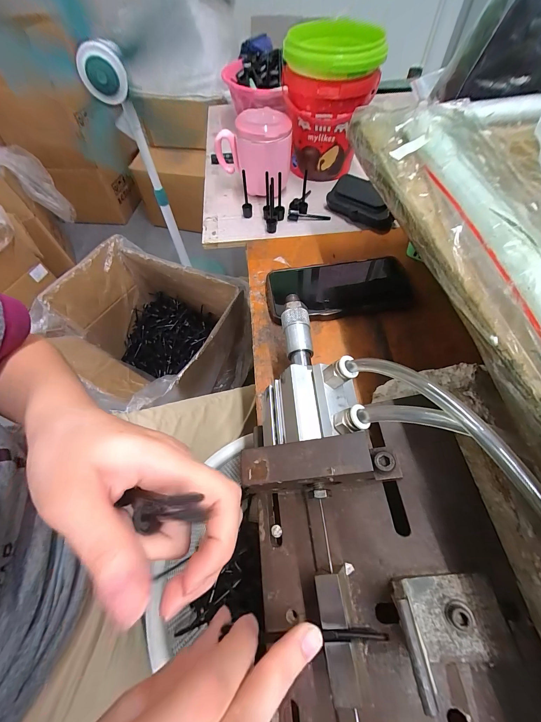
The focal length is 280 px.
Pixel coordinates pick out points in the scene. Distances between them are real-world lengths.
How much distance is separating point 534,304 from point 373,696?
21.6 cm

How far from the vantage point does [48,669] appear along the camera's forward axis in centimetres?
25.3

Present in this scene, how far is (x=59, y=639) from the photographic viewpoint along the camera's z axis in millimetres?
259

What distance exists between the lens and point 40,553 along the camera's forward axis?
9.50 inches

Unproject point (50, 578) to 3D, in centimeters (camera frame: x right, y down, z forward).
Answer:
(-20.3, 20.1, 25.5)

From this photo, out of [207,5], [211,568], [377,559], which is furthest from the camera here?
[207,5]

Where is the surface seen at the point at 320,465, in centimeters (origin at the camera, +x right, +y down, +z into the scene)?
(2.6, 5.4, 14.3)

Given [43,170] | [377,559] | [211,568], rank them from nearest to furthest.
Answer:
[211,568] → [377,559] → [43,170]

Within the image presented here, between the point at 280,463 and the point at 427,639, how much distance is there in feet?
0.397

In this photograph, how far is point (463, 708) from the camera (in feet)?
0.446

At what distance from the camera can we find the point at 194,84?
3.700 feet

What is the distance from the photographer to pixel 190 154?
53.80 inches

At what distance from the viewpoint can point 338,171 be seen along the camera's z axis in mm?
448

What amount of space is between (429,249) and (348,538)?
0.630 ft

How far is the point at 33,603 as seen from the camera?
0.758 ft

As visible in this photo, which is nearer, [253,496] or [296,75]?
[296,75]

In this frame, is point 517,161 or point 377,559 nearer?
point 377,559

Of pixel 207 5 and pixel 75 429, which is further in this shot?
pixel 207 5

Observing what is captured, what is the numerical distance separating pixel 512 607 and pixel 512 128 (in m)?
0.345

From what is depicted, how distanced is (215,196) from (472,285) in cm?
43.5

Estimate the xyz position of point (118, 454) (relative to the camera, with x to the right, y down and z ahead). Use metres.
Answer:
(-0.073, 0.045, 0.132)

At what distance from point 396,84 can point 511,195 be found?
77.6 cm

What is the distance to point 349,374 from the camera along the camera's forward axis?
16.6 cm
